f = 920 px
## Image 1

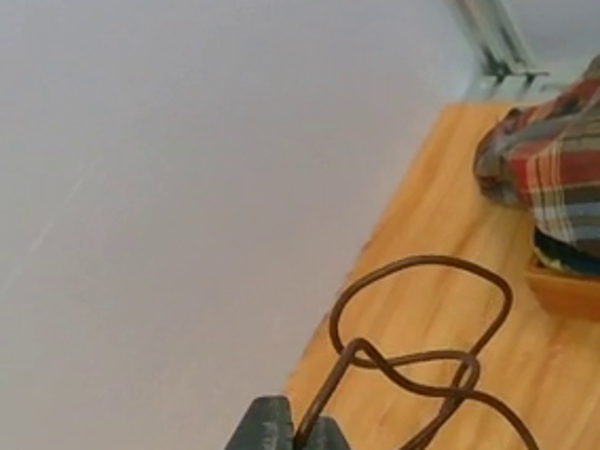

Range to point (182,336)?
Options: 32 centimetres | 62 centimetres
62 centimetres
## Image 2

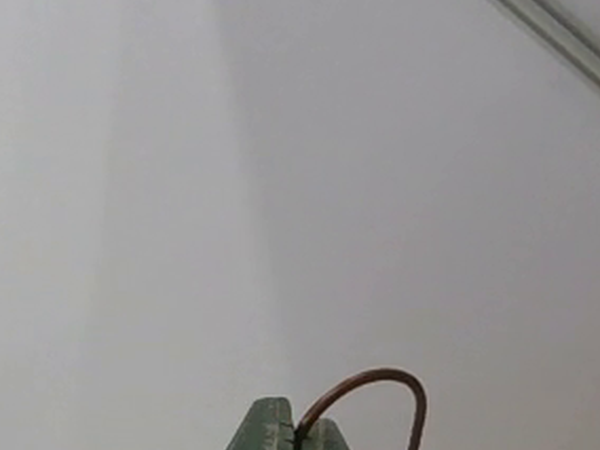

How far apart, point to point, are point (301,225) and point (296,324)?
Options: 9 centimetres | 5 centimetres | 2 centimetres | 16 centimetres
9 centimetres
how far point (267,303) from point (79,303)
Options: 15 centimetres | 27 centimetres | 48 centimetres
15 centimetres
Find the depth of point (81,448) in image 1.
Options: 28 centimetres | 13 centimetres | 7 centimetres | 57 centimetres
57 centimetres
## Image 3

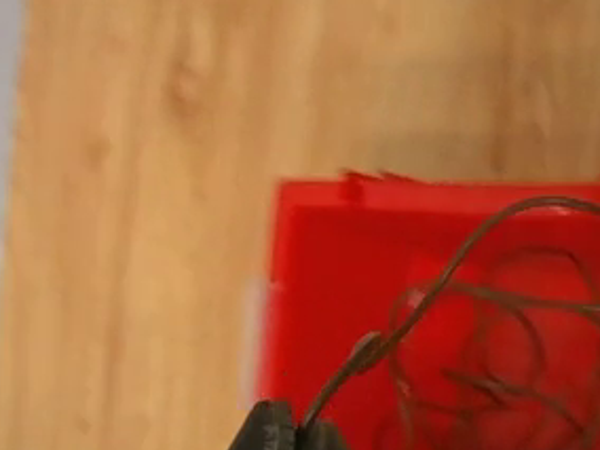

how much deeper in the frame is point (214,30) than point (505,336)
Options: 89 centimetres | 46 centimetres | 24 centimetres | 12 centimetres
12 centimetres
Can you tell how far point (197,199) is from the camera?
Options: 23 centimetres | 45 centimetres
45 centimetres
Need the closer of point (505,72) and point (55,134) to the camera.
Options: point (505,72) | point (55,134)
point (505,72)
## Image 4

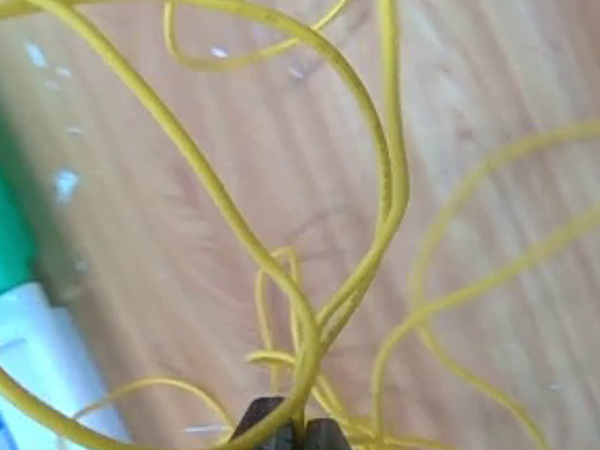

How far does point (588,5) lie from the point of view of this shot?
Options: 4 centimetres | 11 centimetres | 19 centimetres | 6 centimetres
19 centimetres
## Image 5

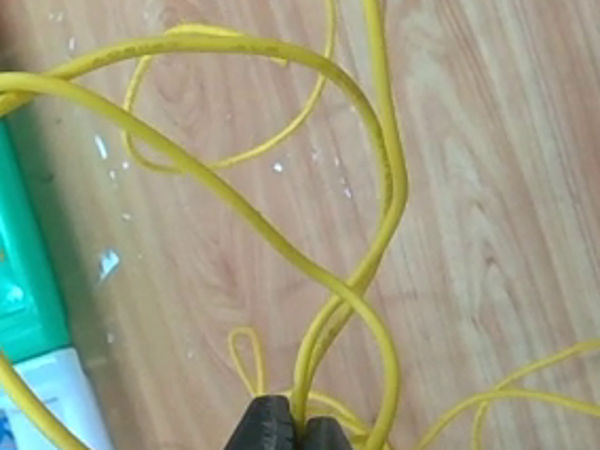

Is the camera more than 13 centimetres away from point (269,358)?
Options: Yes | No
Yes
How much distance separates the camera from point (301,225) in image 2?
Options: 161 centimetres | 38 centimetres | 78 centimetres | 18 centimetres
78 centimetres
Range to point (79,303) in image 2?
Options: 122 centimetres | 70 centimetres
70 centimetres
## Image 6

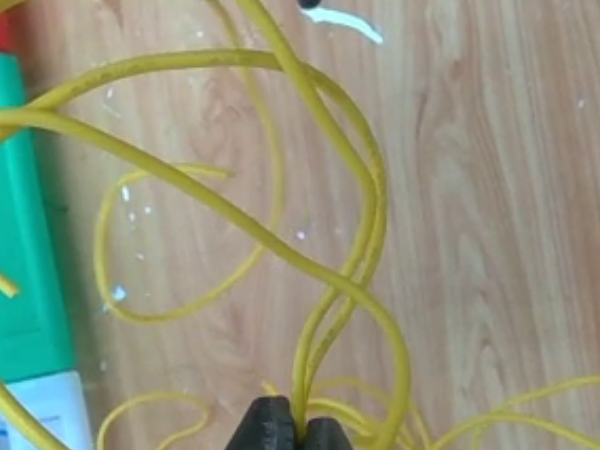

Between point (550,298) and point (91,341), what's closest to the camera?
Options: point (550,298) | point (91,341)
point (550,298)
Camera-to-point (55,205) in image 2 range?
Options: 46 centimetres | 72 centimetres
72 centimetres
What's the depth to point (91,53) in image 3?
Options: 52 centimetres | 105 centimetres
52 centimetres
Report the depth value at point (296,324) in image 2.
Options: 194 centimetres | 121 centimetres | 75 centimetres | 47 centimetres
75 centimetres
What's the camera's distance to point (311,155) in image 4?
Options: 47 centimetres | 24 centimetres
24 centimetres
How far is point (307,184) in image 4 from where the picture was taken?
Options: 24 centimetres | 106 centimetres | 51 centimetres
24 centimetres
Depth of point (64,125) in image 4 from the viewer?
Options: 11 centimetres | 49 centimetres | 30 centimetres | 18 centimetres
30 centimetres
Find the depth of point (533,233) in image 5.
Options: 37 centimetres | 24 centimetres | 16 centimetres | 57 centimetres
24 centimetres
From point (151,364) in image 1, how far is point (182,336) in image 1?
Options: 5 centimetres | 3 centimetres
3 centimetres
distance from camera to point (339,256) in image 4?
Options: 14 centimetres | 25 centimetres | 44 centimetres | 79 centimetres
25 centimetres
